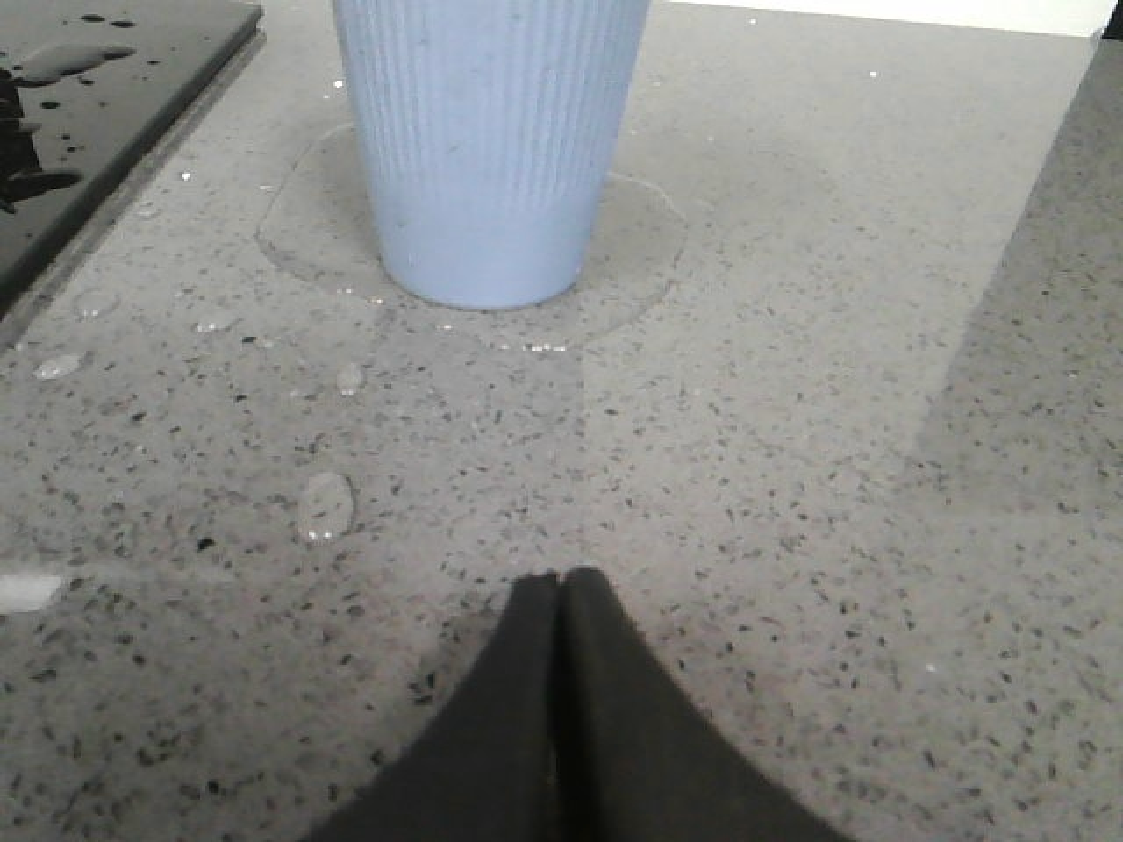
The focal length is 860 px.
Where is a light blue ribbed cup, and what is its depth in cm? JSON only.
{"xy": [488, 100], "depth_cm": 18.2}
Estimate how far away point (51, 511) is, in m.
0.16
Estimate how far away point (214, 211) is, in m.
0.26
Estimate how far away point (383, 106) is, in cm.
19.3
